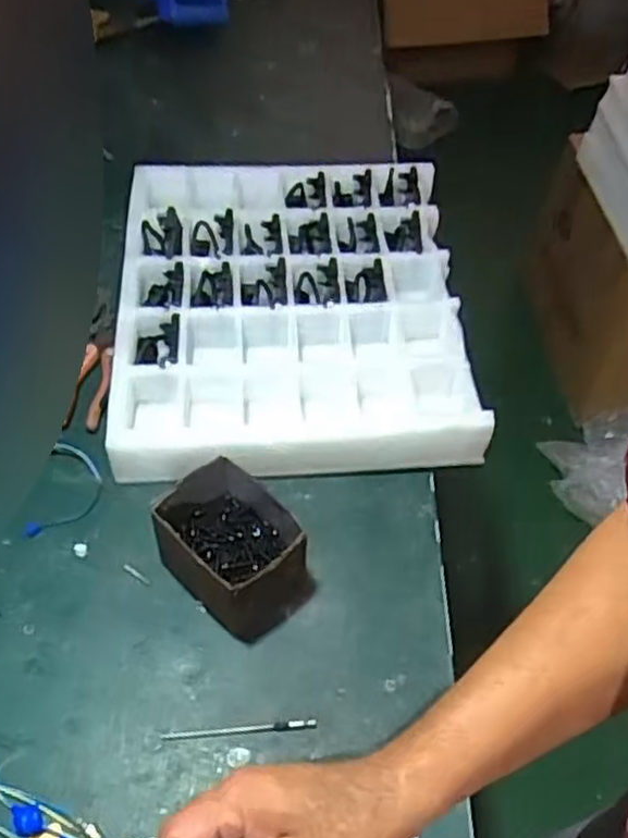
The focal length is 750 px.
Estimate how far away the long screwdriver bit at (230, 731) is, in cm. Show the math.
Opposite edges: (161, 739), (317, 723)
Real span ≈ 15.0 cm
Span in the image = sqrt((317 - 161)^2 + (739 - 723)^2) = 157 px
Distance = focal length * real span / span in the image = 750 * 15.0 / 157 = 71.7 cm
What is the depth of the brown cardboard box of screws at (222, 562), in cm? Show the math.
Opposite edges: (174, 486), (296, 610)
Real span ≈ 17.9 cm
Span in the image = sqrt((296 - 174)^2 + (610 - 486)^2) = 174 px
Distance = focal length * real span / span in the image = 750 * 17.9 / 174 = 77.2 cm
